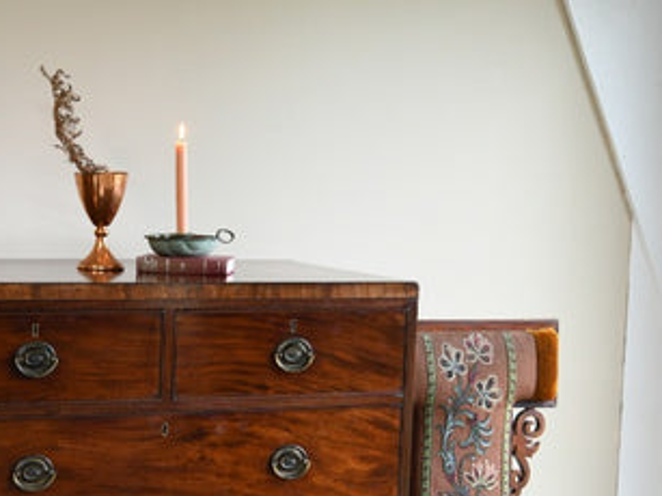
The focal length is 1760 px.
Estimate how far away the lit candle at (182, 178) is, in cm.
335.5
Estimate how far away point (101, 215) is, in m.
3.34
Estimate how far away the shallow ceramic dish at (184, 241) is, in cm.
329.1
